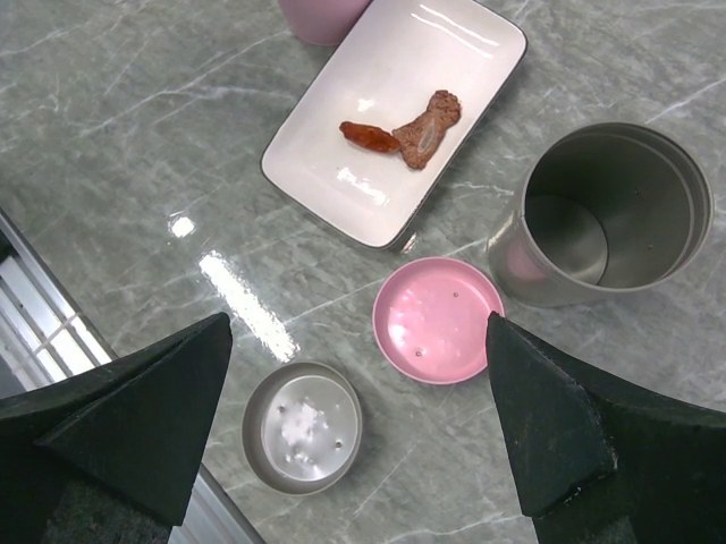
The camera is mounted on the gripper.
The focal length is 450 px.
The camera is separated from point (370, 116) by 0.433 m.
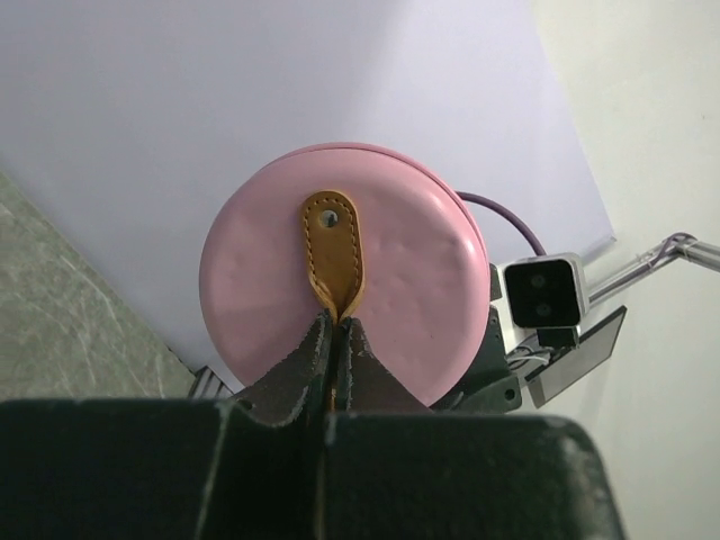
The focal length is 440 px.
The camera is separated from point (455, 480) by 0.030 m.
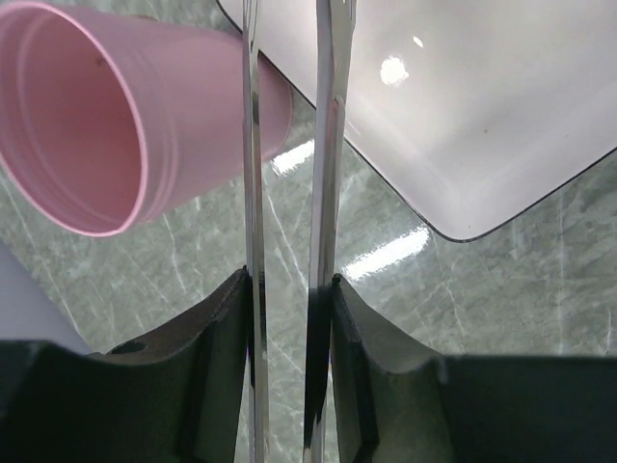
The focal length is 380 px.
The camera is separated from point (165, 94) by 0.167 m.
